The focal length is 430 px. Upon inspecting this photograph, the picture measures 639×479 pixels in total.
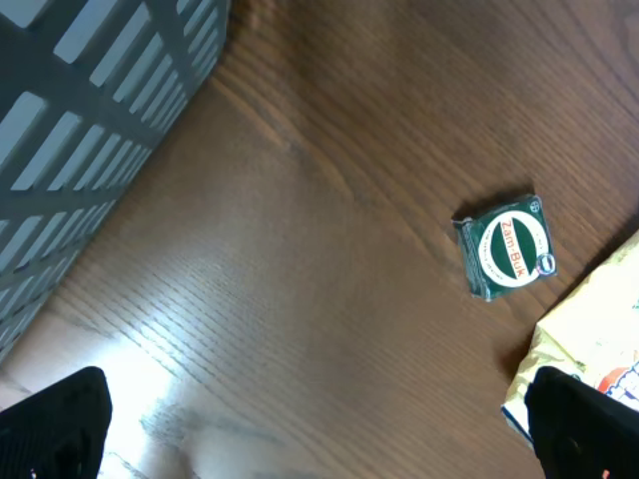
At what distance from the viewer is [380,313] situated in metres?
0.332

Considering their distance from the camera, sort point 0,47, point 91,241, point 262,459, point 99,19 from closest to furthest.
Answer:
1. point 0,47
2. point 99,19
3. point 91,241
4. point 262,459

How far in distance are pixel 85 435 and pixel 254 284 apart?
0.228 m

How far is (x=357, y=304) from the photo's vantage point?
12.94 inches

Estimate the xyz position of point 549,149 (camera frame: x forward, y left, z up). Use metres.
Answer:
(0.345, -0.183, 0.072)

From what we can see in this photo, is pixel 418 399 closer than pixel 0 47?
No

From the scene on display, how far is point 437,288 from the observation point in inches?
13.29

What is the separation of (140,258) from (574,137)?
0.347 metres

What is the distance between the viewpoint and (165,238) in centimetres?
30.4

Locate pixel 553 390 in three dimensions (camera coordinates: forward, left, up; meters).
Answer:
(0.083, -0.045, -0.029)

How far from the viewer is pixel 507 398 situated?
351 millimetres

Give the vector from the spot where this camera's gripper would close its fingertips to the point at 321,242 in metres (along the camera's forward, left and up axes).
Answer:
(0.226, -0.003, 0.031)

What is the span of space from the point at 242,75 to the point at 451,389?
28.8 cm

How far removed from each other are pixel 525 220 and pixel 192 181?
9.54 inches

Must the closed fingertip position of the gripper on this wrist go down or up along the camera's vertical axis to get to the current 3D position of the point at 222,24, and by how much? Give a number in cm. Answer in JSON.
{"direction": "up", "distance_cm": 15.4}

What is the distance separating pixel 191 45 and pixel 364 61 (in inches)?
6.00

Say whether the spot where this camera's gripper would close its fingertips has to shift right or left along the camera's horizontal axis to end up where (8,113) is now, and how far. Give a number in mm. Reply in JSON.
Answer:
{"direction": "left", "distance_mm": 73}

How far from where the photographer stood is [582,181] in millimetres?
351

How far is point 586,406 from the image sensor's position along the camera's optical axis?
0.240 ft

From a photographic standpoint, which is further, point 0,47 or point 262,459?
point 262,459

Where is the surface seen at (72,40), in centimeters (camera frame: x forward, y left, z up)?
(10.8, 6.3, 5.1)

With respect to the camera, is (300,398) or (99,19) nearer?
(99,19)

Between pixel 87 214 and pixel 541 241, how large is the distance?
0.304 metres

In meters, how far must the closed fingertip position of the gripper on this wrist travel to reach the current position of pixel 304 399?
0.248

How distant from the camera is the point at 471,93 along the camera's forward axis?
33.2 centimetres

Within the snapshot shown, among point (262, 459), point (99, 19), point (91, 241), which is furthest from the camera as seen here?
point (262, 459)

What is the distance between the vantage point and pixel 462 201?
0.336 metres
